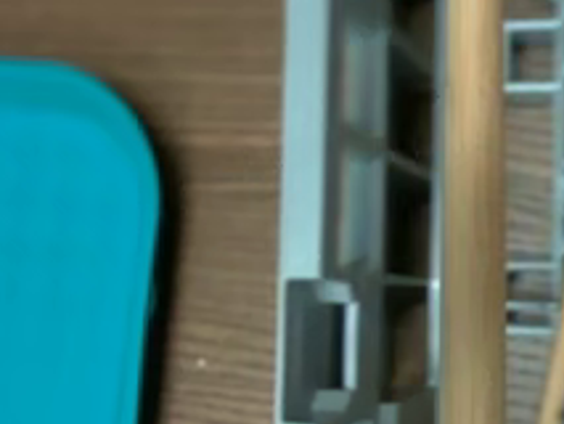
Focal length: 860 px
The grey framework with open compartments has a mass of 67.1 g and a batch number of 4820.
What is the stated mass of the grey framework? 67.1 g
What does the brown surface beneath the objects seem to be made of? It seems to be wood or a wood-grain laminate.
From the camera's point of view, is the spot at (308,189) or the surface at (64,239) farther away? The surface at (64,239).
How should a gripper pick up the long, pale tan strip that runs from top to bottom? Close the jaws across its narrow width and lift gently, so it doesn't catch on the grey framework beside it.
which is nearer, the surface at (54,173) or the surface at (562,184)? The surface at (562,184).
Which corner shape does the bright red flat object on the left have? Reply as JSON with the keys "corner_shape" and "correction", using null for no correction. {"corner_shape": "rounded", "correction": "The flat object on the left is teal blue, not red."}
